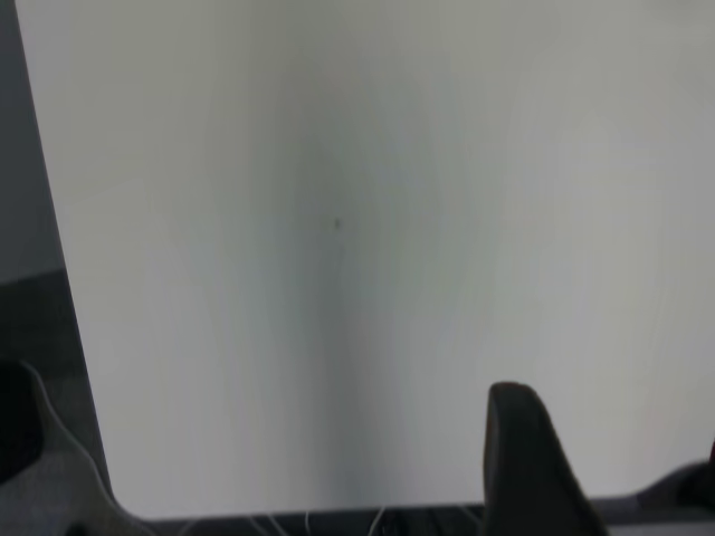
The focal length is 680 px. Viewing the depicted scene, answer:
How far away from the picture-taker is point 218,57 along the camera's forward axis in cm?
50.3

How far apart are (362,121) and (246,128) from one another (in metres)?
0.087

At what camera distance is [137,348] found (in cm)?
55.1

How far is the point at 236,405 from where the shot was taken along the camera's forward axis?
1.794 feet

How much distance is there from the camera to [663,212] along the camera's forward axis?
476 mm

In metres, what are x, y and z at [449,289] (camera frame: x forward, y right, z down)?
(0.506, 0.063, 0.010)

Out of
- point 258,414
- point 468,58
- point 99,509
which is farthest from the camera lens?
point 99,509

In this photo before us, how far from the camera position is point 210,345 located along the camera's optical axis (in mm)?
541

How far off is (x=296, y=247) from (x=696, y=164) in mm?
286

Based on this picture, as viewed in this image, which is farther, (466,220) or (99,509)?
(99,509)

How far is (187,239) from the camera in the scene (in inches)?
20.84

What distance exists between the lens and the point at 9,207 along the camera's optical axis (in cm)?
93.5

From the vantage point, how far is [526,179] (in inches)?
19.11

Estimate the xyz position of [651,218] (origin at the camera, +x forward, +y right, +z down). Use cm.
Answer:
(47.8, 19.8, -4.0)

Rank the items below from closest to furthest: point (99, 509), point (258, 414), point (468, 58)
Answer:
point (468, 58), point (258, 414), point (99, 509)

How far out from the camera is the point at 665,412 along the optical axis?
0.498m

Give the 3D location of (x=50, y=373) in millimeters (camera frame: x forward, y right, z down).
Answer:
(1519, -690, 215)

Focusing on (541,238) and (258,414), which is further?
(258,414)

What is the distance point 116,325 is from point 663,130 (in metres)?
0.431

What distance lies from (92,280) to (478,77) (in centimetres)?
33.5

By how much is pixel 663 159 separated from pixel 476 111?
13.0 cm

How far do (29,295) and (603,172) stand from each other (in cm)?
136.0

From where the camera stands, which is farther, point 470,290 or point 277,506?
point 277,506
